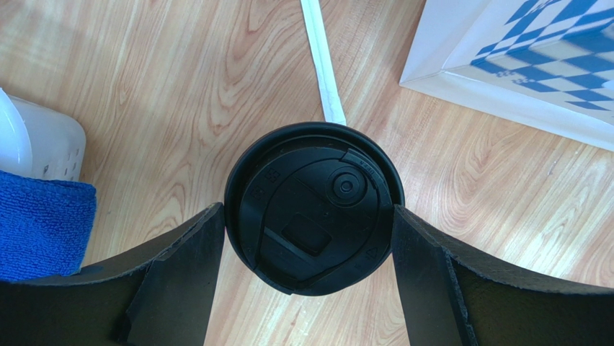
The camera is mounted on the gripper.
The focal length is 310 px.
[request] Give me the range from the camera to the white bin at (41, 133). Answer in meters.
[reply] 0.156 m
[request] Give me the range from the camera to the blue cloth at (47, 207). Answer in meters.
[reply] 0.130 m
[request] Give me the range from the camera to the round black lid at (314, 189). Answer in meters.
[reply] 0.137 m
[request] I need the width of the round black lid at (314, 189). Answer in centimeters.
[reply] 8.4 cm
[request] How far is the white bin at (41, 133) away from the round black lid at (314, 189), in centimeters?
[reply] 14.2 cm
